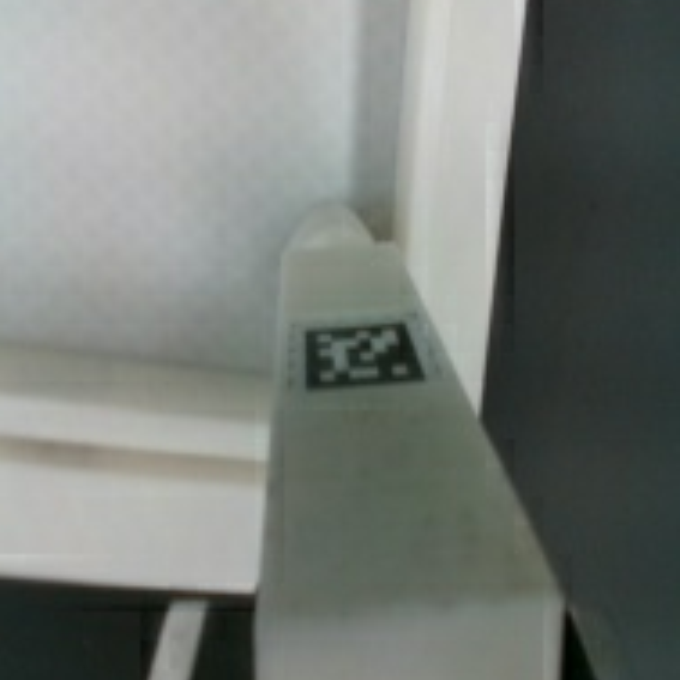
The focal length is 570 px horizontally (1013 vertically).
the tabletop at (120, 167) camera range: 179 mm
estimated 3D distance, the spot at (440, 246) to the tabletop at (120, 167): 100 mm
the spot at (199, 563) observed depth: 177 mm
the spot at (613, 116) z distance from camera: 193 mm
